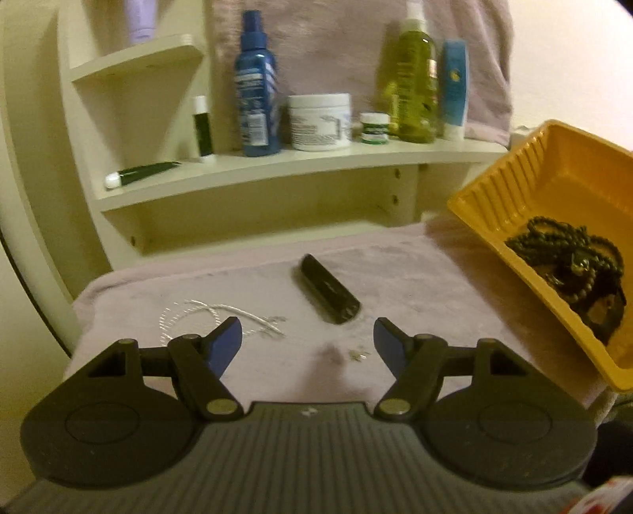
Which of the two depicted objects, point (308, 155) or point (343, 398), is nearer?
point (343, 398)

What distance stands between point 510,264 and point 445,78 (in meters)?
0.249

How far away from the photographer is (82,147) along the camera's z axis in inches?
7.50

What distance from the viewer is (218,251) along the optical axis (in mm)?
323

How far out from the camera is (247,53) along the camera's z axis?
222mm

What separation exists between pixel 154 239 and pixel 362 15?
1.225 feet

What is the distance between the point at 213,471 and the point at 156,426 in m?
0.018

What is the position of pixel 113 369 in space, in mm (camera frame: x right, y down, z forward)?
(-62, 38, 72)

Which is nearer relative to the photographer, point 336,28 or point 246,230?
point 336,28

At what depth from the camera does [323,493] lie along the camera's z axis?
1.40 inches

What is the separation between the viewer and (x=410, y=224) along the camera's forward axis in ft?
1.037

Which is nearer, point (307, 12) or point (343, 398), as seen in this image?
point (343, 398)

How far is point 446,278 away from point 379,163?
0.125 metres

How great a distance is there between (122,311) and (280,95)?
265 mm

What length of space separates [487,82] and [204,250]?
44.5cm

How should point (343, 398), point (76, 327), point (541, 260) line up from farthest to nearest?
point (76, 327) > point (541, 260) > point (343, 398)

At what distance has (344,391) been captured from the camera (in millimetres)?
163

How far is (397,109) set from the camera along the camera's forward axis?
305 millimetres

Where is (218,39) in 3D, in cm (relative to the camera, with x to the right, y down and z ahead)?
(-9.5, -21.8, 23.6)

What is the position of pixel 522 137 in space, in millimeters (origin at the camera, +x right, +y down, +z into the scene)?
(374, -198, 391)

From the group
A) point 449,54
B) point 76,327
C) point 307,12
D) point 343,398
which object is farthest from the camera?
point 76,327

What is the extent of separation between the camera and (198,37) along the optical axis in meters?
0.236

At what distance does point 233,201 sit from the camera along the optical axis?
350 mm
